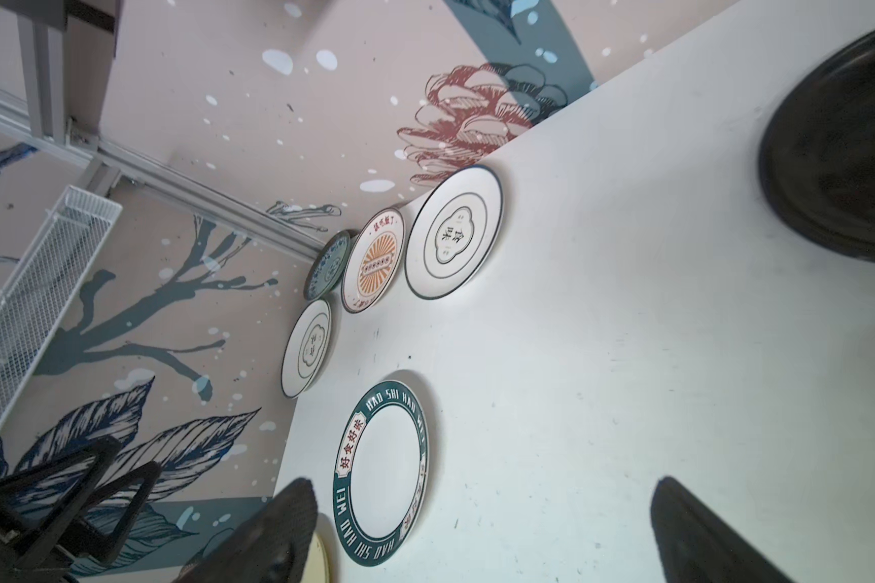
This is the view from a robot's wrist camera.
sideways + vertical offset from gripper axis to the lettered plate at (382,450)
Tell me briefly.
Go 12.2 cm to the left and 26.0 cm down.

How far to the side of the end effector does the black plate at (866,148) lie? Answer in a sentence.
I need to move sideways to line up with the black plate at (866,148), and the move is 23.4 cm to the right.

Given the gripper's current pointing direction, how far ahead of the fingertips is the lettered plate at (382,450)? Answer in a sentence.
The forward offset of the lettered plate at (382,450) from the gripper's fingertips along the gripper's pointing direction is 23.8 cm.

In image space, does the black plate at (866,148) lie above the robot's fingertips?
Yes.

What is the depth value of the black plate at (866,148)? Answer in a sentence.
The camera depth at the black plate at (866,148) is 20.5 cm.

